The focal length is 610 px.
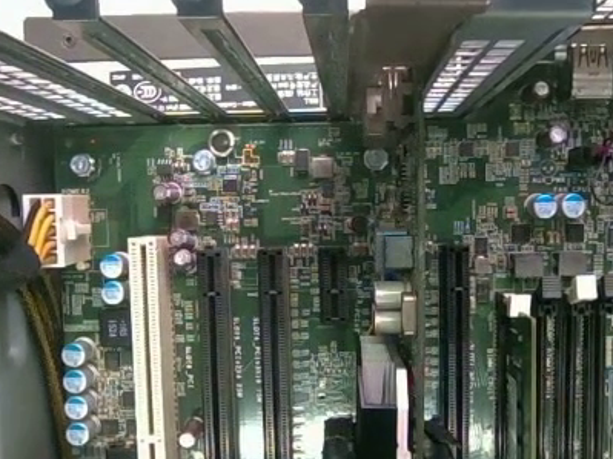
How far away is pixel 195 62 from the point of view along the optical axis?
13.6 centimetres

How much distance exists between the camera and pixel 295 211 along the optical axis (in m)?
0.21

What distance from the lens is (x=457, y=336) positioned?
20.4 cm

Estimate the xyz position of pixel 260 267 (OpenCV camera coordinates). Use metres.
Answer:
(-0.016, 0.013, 0.210)

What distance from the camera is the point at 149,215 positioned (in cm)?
21.3

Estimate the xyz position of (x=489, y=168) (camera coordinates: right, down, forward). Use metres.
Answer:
(0.063, -0.021, 0.204)

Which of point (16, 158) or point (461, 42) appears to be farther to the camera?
point (16, 158)

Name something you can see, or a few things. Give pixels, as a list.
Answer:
- gpu (394, 312)

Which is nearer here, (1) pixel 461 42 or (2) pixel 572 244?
(1) pixel 461 42

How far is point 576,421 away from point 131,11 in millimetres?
189

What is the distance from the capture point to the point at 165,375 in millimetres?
208

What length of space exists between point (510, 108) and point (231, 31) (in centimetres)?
12.4

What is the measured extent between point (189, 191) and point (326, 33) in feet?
0.37

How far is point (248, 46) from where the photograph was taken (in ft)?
0.40

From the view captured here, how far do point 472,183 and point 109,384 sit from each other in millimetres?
143

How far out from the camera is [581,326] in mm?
199

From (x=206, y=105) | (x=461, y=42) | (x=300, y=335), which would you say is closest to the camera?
(x=461, y=42)

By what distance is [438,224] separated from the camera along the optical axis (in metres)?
0.20
